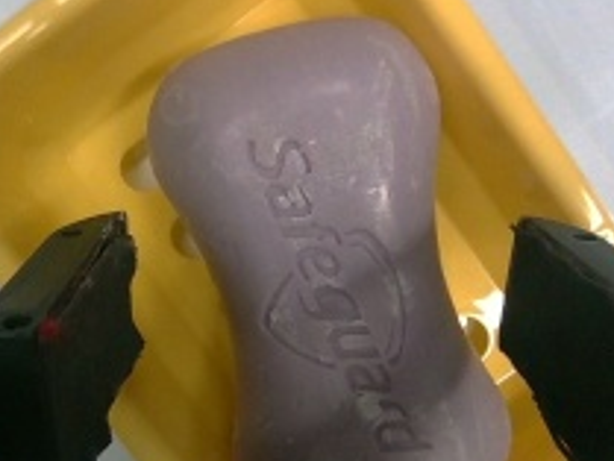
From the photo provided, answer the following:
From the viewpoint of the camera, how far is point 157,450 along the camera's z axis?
108 mm

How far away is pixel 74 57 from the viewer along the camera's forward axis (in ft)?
0.36

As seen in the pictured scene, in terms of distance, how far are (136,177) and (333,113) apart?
0.05 metres

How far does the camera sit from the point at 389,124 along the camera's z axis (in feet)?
0.34

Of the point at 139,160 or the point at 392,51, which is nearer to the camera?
the point at 392,51

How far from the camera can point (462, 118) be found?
0.393 ft

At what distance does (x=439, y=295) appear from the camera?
0.09m

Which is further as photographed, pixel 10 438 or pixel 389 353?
pixel 389 353

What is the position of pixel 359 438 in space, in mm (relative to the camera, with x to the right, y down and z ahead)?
(9, 34, 106)

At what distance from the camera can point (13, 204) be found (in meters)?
0.11

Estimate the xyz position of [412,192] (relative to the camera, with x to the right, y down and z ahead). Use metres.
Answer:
(0.015, -0.006, 0.095)

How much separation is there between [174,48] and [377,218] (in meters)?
0.06

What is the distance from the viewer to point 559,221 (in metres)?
0.11

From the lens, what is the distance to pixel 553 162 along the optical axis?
0.11m

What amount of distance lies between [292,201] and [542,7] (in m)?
0.08

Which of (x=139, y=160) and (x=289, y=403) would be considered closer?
(x=289, y=403)

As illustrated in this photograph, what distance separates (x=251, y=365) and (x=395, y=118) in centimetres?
4.4

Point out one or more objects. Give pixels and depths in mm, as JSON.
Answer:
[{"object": "yellow soap dish", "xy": [22, 110], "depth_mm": 112}, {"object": "purple soap bar", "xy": [330, 286], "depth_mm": 98}]
